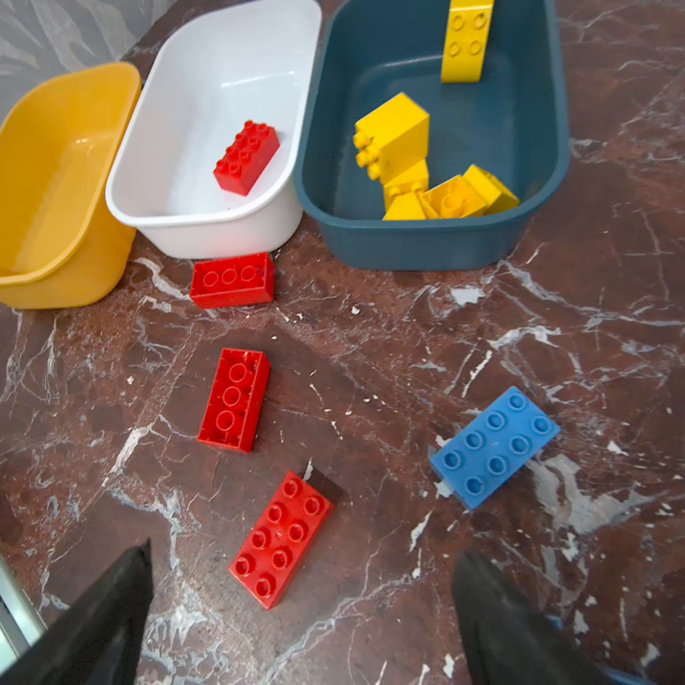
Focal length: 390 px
(1) Which of the blue brick at pixel 511,431 or the red lego at pixel 274,548 could be slid left, as the camera sees it, without getting any closer to the other?
Solution: The red lego
(2) After exchanging the positions of the blue brick at pixel 511,431 and the yellow brick at pixel 461,36, would the camera see the yellow brick at pixel 461,36 as the nearer of the two?
Solution: Yes
(3) A tray lid slides in from the camera's right side. Which is hidden last: the red lego at pixel 274,548 or the blue brick at pixel 511,431?
Solution: The red lego
